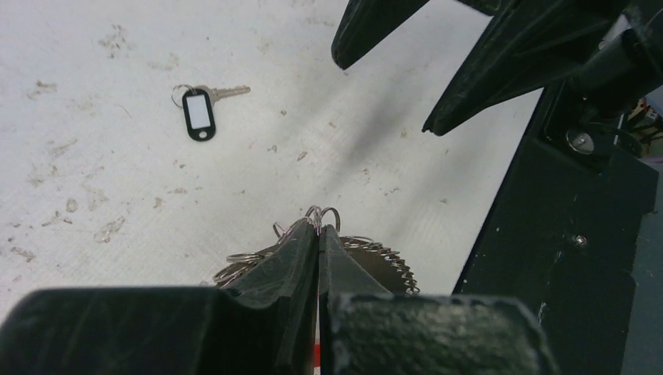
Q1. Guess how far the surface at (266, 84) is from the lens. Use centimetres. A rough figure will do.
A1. Depth: 30 cm.

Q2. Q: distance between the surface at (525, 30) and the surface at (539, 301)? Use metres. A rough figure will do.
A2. Estimated: 0.23 m.

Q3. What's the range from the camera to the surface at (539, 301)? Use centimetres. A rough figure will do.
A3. About 26 cm from the camera.

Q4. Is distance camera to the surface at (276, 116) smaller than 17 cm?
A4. No

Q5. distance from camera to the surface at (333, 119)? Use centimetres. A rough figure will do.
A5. About 30 cm from the camera.

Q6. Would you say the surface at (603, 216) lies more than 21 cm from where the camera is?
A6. Yes

